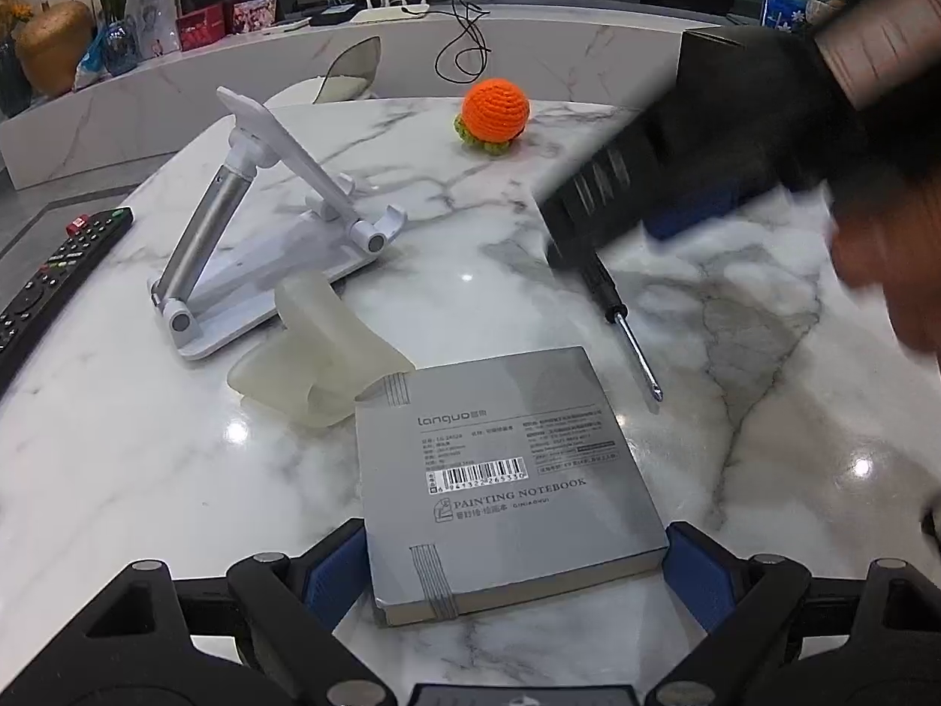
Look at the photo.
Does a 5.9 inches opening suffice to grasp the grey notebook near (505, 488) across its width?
Yes.
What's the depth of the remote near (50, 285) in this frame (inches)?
9.8 inches.
